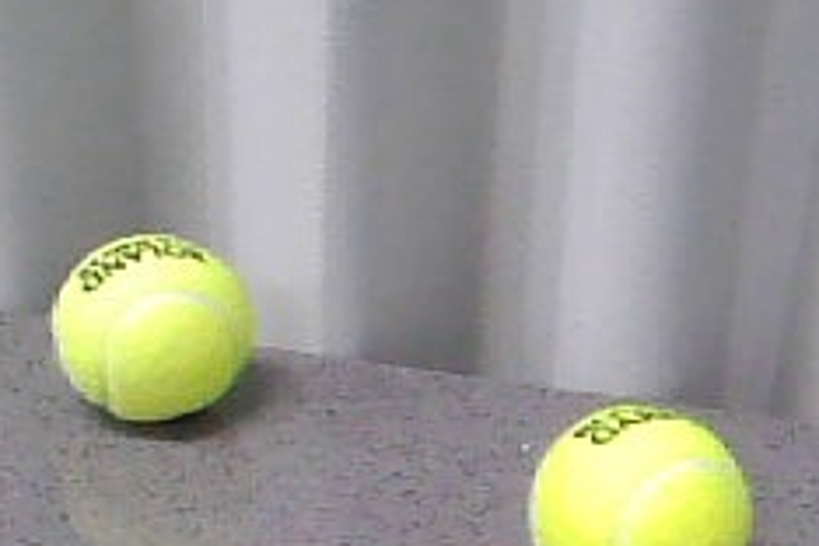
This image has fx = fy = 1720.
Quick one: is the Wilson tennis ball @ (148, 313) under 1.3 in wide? nope
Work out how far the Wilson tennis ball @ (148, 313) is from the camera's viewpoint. It's about 58.9 cm away.
